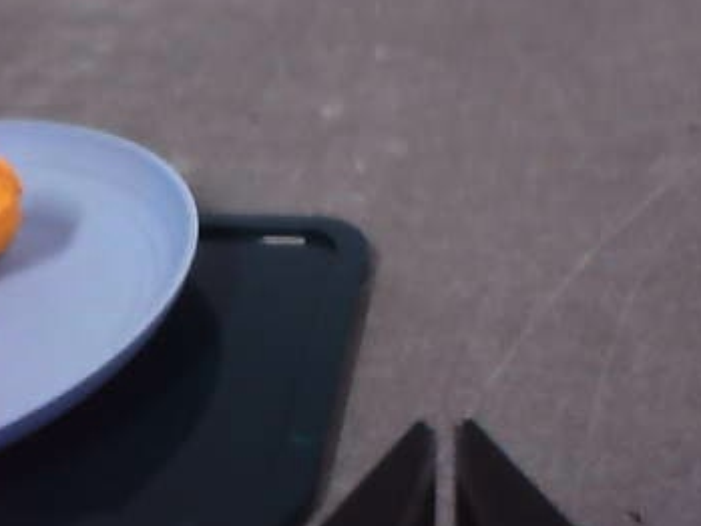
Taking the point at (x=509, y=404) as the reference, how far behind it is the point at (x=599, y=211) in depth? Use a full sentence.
The point at (x=599, y=211) sits deeper in the scene than the point at (x=509, y=404), by 0.092 m.
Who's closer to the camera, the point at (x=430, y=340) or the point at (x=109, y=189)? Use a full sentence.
Of the point at (x=430, y=340) and the point at (x=109, y=189), the lower depth value goes to the point at (x=430, y=340).
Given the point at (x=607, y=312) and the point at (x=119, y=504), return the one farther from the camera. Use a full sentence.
Of the pair the point at (x=607, y=312) and the point at (x=119, y=504), the one farther out is the point at (x=607, y=312).
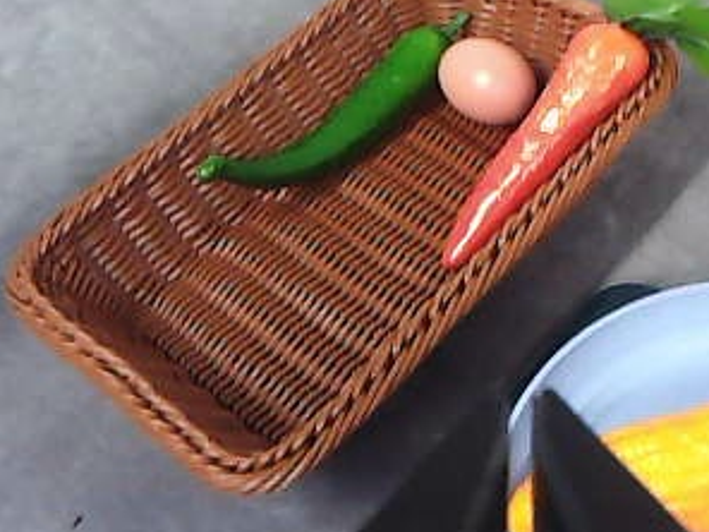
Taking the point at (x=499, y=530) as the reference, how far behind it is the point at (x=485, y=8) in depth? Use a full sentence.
The point at (x=485, y=8) sits deeper in the scene than the point at (x=499, y=530), by 0.472 m.
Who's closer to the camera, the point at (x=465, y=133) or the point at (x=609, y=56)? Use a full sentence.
Of the point at (x=465, y=133) and the point at (x=609, y=56), the lower depth value goes to the point at (x=609, y=56).
